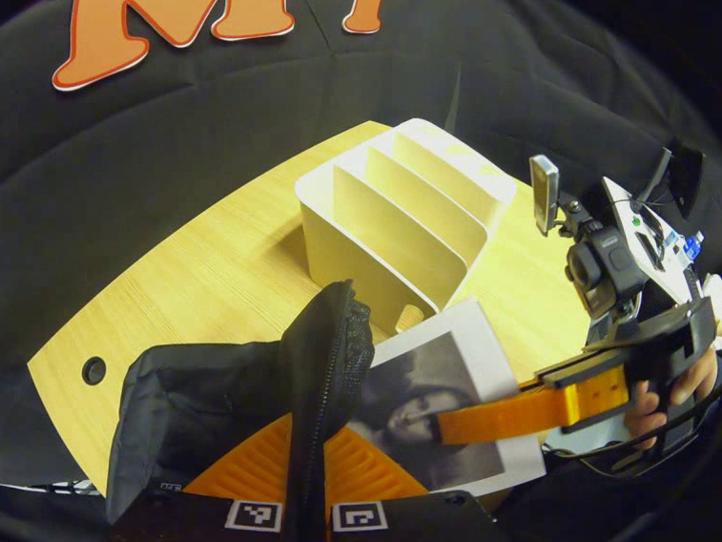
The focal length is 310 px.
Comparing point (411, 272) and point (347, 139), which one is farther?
point (347, 139)

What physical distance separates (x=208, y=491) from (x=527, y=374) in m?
0.550

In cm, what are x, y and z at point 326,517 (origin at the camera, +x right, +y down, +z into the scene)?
(-0.5, 7.9, 5.9)

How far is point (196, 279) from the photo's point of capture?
48.5 centimetres

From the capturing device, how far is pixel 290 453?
0.301ft

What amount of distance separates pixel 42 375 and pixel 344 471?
65.1 centimetres

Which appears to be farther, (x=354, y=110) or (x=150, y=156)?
(x=354, y=110)

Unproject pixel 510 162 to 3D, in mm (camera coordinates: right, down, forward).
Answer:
(709, -565, 1204)

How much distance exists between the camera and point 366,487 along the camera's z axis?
0.075 metres

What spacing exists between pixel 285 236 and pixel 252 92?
12.87 inches

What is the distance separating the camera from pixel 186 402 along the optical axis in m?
0.296

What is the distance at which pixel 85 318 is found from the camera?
398 mm

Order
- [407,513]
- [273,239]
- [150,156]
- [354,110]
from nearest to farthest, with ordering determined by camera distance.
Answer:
[407,513], [150,156], [273,239], [354,110]

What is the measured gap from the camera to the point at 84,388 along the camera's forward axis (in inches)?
12.59

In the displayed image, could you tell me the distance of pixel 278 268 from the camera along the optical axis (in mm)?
520

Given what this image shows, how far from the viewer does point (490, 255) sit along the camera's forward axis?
610mm

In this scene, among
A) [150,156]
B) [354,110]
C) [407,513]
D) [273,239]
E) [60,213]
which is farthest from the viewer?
[354,110]

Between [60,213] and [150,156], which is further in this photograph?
[150,156]

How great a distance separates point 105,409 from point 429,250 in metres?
0.578

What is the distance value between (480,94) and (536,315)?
0.776m

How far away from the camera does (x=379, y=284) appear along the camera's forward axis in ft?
1.268

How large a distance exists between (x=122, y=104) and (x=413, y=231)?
0.452m

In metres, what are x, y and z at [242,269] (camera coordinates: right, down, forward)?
(-0.207, -0.005, 0.509)
